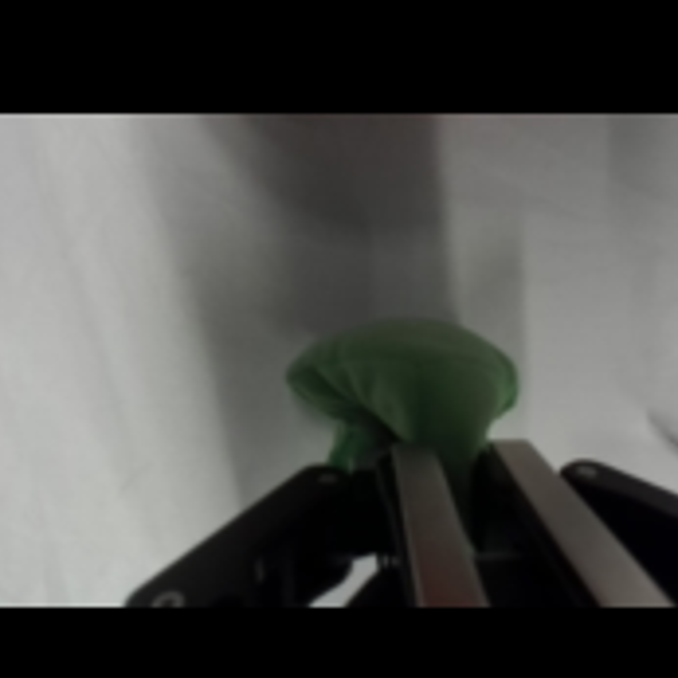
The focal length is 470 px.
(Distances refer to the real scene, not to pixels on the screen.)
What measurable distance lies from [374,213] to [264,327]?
0.065 metres

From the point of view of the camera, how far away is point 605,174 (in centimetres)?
19.6

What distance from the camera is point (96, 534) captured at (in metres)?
0.222

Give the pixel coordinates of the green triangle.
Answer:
(405,389)

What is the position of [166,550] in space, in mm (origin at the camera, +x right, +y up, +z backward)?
(-85, -104, -226)

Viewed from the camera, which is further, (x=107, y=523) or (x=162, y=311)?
(x=107, y=523)

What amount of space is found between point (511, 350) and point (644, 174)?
0.086 metres

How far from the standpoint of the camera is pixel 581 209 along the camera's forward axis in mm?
199

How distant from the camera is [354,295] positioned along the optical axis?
202mm

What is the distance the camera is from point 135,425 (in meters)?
0.210

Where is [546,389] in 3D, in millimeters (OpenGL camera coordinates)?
(94, -23, -216)

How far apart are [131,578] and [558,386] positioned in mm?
226

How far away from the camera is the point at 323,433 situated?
0.215 m

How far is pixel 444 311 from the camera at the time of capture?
20.6 cm

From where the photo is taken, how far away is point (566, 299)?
0.207 metres

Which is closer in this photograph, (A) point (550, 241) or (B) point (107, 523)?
(A) point (550, 241)

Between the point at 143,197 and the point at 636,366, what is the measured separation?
22.4cm
